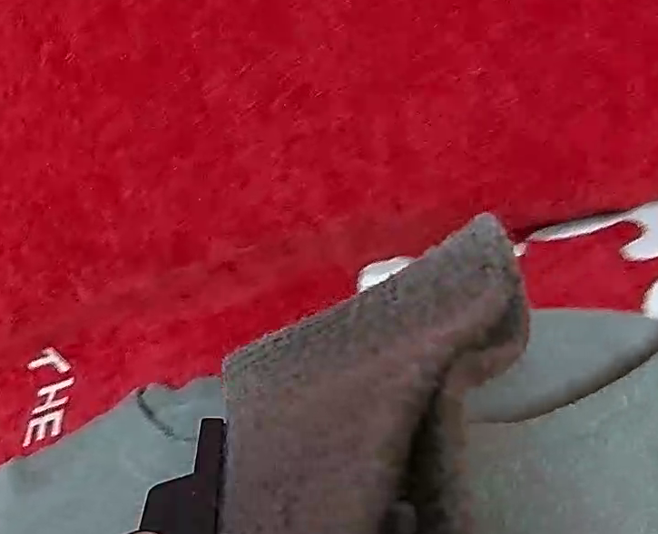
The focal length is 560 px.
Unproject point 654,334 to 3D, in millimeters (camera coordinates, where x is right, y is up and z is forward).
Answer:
(176, -33, 261)

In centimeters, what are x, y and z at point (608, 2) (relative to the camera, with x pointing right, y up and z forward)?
(15.3, 13.9, 24.5)

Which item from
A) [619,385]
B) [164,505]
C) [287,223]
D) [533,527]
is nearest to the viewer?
[164,505]

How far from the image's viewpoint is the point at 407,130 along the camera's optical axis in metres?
0.267

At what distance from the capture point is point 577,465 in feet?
0.732

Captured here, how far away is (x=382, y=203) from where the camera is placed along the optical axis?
0.286 metres

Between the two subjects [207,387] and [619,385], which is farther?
[207,387]

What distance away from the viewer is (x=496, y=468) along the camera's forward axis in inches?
9.22

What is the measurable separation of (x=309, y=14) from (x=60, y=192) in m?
0.160

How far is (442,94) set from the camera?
0.854 ft

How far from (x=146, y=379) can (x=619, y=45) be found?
352 mm

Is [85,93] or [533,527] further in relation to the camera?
[85,93]

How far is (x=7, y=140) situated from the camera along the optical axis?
0.855ft

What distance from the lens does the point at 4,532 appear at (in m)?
0.266

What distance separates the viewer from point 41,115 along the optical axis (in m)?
0.257

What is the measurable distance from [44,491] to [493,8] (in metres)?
0.364

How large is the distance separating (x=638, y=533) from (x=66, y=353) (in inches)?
14.64
